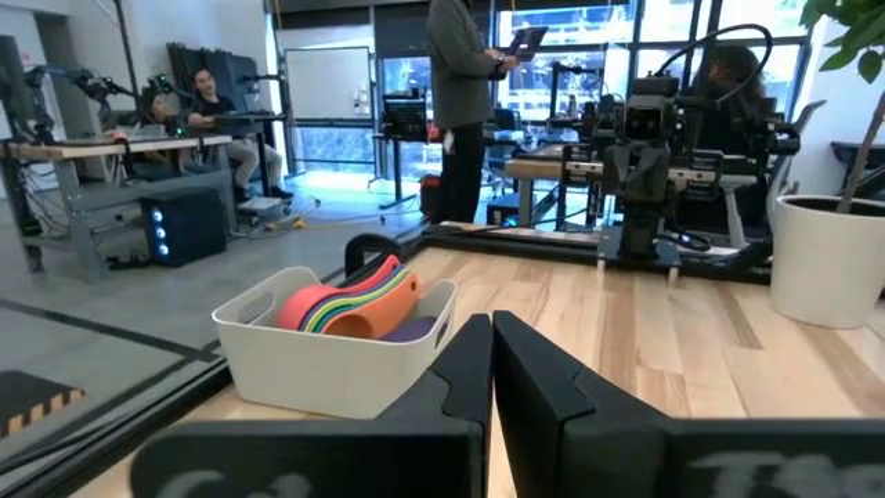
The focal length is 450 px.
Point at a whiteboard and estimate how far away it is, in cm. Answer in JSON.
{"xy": [327, 71], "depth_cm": 514.9}
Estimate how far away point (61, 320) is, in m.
2.424
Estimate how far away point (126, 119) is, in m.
3.304
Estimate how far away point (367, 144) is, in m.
5.233
